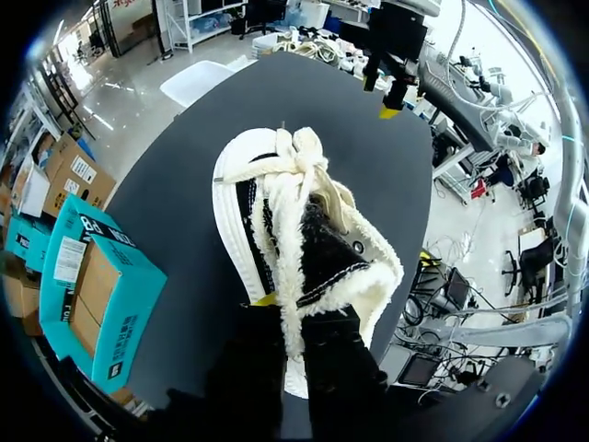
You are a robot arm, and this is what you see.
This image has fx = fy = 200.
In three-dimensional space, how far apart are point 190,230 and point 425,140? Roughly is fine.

73 cm

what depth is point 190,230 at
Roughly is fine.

32 cm

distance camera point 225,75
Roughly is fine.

74 cm

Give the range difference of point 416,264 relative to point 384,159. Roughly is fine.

-7 cm

